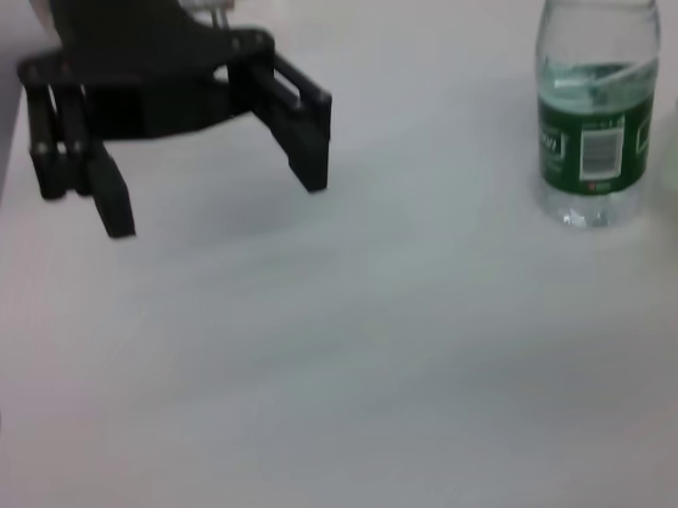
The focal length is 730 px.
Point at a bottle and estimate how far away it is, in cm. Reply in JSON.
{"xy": [598, 122], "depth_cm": 37.0}
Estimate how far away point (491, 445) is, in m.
0.34
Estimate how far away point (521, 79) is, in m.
0.55
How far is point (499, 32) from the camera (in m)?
0.60
